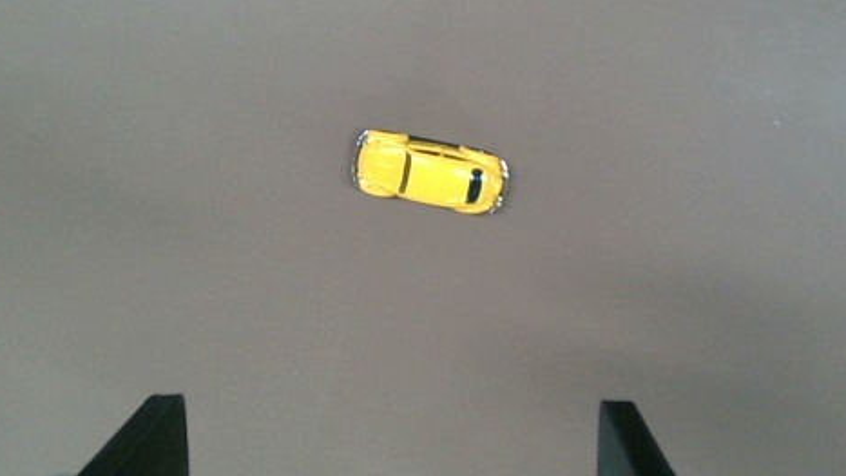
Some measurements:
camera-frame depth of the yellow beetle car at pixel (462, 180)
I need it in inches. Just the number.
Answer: 19.3
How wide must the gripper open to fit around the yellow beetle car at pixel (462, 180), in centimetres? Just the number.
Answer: 4.5
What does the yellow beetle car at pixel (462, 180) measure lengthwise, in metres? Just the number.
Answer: 0.111
